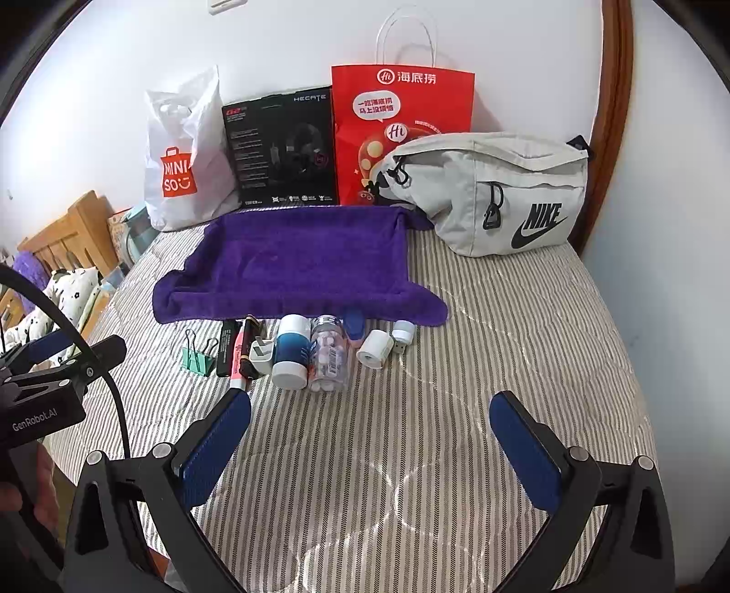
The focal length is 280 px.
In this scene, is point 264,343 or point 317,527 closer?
point 317,527

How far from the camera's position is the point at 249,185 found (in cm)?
49.0

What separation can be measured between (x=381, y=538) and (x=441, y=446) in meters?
0.102

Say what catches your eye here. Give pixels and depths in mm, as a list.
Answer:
- blue-and-white bottle [292,351]: 270 mm
- small USB light [404,335]: 295 mm
- grey waist bag [497,191]: 328 mm
- purple towel [297,264]: 397 mm
- white tape roll [375,349]: 278 mm
- green binder clip [197,358]: 285 mm

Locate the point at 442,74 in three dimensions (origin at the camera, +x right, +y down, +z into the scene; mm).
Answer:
(111, -367, 311)

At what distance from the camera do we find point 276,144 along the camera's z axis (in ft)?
1.396

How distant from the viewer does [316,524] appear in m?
0.185

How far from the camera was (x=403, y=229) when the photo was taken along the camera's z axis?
0.397 m

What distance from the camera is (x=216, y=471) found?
0.071 m

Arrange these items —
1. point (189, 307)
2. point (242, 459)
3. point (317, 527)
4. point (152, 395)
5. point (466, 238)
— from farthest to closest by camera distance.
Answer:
point (466, 238), point (189, 307), point (152, 395), point (242, 459), point (317, 527)

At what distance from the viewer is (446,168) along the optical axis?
33.8cm

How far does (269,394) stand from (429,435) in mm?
166

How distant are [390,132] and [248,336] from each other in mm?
370

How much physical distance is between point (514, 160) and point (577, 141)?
292mm

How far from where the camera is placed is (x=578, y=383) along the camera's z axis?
0.263 meters

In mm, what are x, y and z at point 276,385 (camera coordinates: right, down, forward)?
(-96, 76, 266)

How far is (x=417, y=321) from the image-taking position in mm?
322

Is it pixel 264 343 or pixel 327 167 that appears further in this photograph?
pixel 327 167
